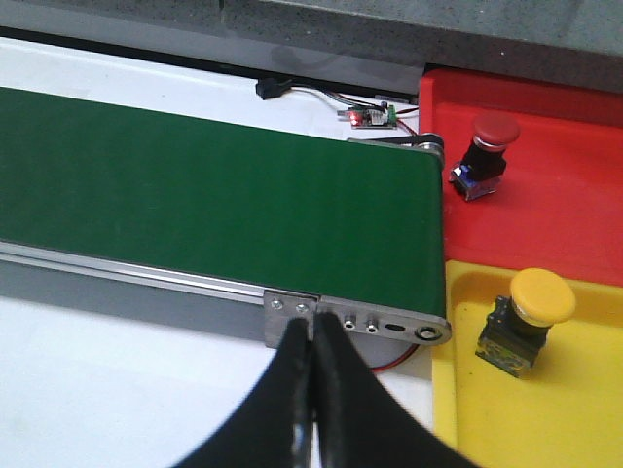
Taking image rows numbered from the top, is the row of the yellow button at (543,297) minus the row of the red button at (496,127) positive or negative?
Positive
To tow the red tray at (552,216) closer to the centre of the photo, which side of it should the rope be tied to, right or left?
Left
If the camera wanted to lean toward the yellow tray at (557,416), which way would it lean, right or left?
Right
If the photo were flipped horizontally, which side would the red tray at (552,216) be on, left or right?
Left
